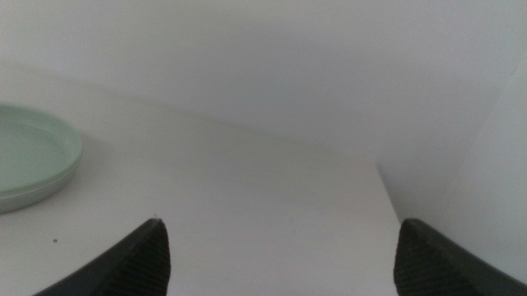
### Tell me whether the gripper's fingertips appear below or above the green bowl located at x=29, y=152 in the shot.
below

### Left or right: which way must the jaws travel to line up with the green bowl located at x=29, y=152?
left

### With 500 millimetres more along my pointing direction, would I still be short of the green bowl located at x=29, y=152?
no

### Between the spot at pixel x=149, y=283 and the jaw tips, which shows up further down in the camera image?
the spot at pixel x=149, y=283

